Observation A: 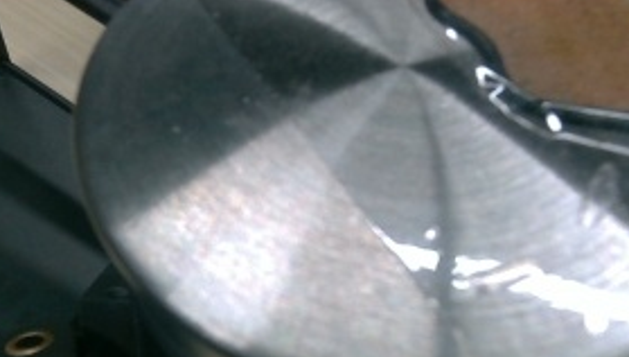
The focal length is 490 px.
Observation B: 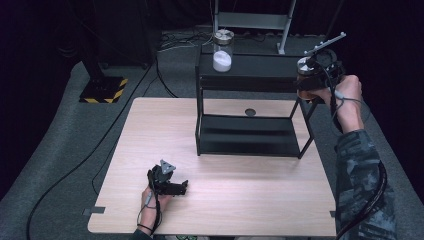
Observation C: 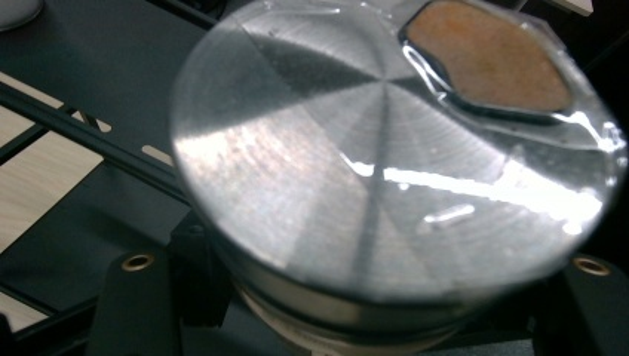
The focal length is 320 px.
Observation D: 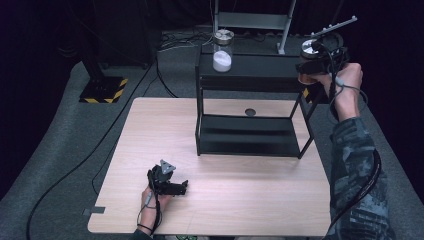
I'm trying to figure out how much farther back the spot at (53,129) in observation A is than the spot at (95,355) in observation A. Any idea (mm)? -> Subtracting the depth of the spot at (95,355) in observation A from that of the spot at (53,129) in observation A gives 351 mm.
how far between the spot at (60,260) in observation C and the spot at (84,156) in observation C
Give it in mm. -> The 3D distance between the spot at (60,260) in observation C and the spot at (84,156) in observation C comes to 151 mm.
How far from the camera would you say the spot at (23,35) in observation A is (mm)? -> Judging by eye, the spot at (23,35) in observation A is 461 mm from the camera.
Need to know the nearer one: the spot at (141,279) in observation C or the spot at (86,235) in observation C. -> Between the spot at (141,279) in observation C and the spot at (86,235) in observation C, the lens is nearest to the spot at (141,279) in observation C.
